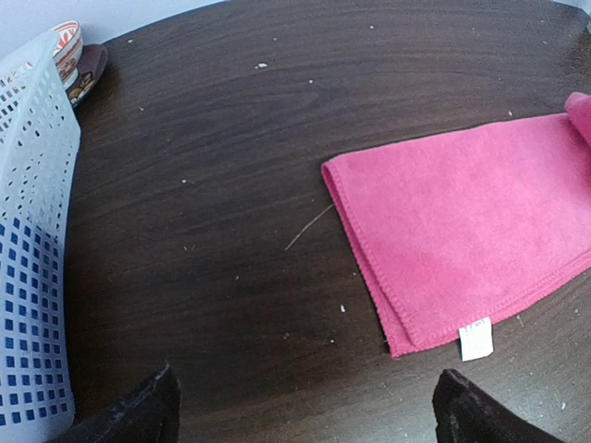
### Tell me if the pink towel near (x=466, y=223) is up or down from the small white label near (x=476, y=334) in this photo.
Up.

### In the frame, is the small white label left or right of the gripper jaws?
Right.

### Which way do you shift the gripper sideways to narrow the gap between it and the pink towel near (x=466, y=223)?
Right.

